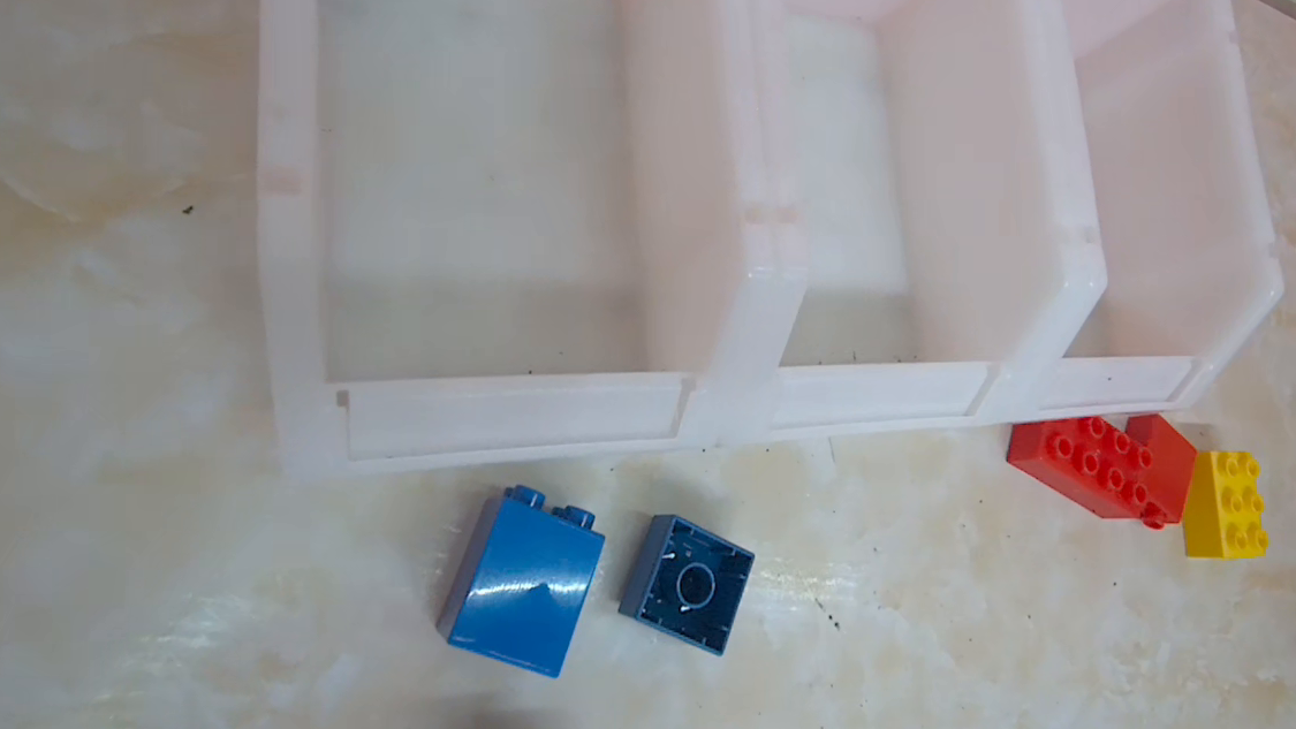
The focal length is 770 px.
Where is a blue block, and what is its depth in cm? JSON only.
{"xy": [517, 592], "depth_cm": 20.9}
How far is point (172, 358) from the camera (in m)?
0.21
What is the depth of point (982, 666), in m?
0.31
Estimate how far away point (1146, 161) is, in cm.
35.0
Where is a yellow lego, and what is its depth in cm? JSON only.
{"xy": [1225, 506], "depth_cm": 36.4}
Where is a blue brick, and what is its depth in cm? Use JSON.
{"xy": [695, 568], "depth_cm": 24.5}
